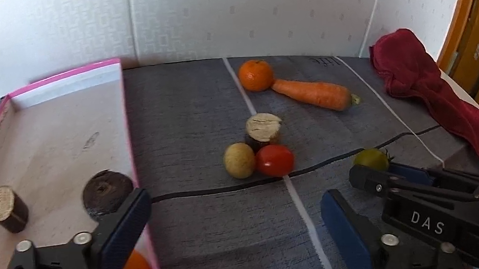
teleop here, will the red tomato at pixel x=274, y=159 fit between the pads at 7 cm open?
Yes
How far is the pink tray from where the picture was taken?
20.0 cm
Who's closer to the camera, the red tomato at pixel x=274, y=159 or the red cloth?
The red tomato
